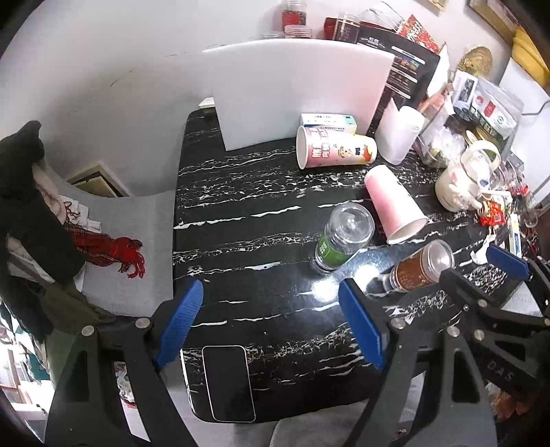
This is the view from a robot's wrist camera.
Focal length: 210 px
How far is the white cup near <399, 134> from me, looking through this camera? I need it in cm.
37.0
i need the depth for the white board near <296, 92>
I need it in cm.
36.2
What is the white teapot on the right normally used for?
It is used for brewing and pouring tea.
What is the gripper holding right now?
Nothing
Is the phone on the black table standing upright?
No, it's lying flat.
